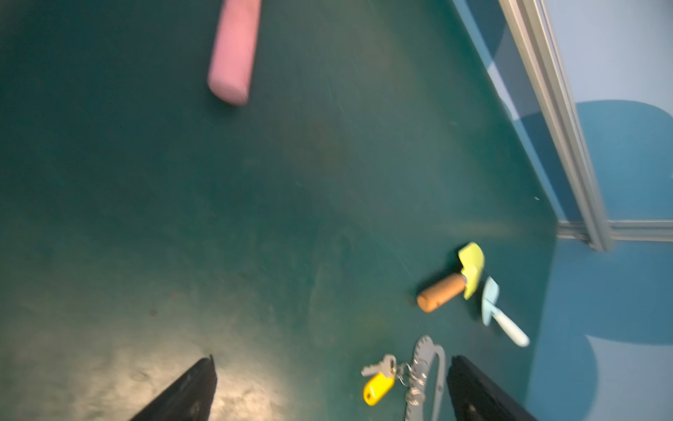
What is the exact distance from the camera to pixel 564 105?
1.136 feet

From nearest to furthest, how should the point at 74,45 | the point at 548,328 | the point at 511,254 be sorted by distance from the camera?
the point at 74,45 < the point at 511,254 < the point at 548,328

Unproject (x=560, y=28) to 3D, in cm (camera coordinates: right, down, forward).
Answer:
(30.6, -25.6, 31.6)

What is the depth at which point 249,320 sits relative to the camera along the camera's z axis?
0.192 m

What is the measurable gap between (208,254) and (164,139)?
7.7 centimetres

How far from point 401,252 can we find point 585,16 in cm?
36.2

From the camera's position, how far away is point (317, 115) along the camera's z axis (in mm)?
219

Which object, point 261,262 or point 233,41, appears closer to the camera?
point 233,41

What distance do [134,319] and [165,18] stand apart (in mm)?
182

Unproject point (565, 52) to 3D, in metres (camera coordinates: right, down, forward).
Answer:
(0.333, -0.240, 0.335)

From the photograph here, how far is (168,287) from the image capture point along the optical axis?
6.34 inches

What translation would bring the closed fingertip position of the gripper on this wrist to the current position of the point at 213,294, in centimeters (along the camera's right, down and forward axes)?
(-8.7, -0.8, 8.3)

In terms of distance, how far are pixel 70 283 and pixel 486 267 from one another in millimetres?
510

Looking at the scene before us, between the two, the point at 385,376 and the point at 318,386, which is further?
the point at 385,376

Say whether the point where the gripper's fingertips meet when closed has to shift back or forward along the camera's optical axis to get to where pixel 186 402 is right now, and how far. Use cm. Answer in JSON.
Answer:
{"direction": "back", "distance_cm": 2.2}

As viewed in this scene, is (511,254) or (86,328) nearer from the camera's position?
(86,328)

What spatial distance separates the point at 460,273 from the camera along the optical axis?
36.6 centimetres

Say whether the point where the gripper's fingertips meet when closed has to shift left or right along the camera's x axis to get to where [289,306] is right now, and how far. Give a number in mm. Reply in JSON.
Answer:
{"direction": "left", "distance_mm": 37}

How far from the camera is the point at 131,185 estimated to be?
14.8 centimetres

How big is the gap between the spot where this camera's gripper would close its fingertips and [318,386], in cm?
16.4

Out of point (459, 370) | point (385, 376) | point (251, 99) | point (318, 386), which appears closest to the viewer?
point (459, 370)

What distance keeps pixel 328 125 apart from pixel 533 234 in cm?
56.9

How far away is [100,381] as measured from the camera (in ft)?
0.472

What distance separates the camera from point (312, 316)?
22.5cm

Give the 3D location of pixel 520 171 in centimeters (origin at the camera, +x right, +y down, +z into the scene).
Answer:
(38.8, -11.8, 48.1)

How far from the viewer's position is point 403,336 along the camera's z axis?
11.75 inches

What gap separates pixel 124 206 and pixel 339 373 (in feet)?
0.746
